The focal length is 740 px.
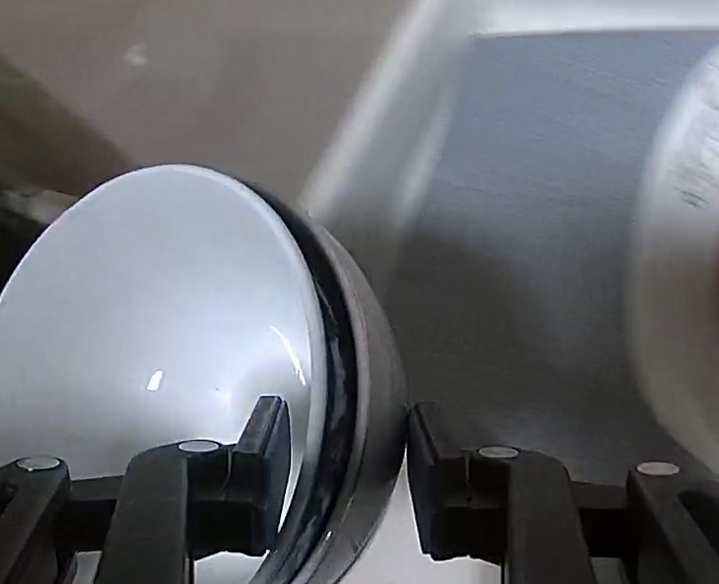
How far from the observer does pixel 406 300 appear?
0.365 m

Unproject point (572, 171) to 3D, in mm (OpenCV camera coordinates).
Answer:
(103, -58, 345)

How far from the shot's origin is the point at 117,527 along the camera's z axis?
7.6 centimetres

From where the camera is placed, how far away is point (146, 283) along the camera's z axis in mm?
188

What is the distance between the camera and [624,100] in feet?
1.126

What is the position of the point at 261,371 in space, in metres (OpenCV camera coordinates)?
(-0.025, 0.020, 0.188)

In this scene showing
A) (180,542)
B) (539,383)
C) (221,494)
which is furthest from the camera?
(539,383)

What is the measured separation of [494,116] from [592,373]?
0.159 metres

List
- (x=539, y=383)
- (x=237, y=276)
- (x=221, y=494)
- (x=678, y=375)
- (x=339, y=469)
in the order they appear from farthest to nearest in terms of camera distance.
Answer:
(x=539, y=383)
(x=678, y=375)
(x=237, y=276)
(x=339, y=469)
(x=221, y=494)

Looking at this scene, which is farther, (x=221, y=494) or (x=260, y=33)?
(x=260, y=33)

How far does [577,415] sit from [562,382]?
0.66 inches

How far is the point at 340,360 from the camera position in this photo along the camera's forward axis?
0.449 ft

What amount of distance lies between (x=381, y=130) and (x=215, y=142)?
101 millimetres

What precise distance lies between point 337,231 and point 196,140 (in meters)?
0.094

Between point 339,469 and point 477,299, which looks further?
point 477,299

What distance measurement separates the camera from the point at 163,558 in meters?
0.070

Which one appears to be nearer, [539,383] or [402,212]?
[539,383]

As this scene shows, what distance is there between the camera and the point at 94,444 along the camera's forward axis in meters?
0.186

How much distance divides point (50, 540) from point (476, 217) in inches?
12.12

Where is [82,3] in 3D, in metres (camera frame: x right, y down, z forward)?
(-0.107, -0.109, 0.254)

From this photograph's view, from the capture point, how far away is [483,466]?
100mm

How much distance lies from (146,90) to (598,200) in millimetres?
208

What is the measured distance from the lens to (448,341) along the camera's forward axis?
13.45 inches
